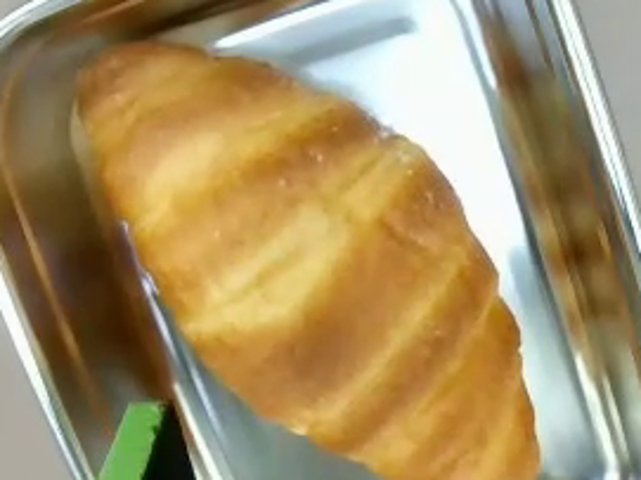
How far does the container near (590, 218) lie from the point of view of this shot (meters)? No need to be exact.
around 0.18 meters
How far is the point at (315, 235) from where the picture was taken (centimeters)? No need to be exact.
around 18 centimeters
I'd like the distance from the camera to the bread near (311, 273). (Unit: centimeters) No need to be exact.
around 18 centimeters
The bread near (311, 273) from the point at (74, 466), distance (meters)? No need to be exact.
around 0.07 meters
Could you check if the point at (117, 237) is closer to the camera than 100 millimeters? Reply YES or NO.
NO
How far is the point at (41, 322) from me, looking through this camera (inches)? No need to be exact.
around 7 inches
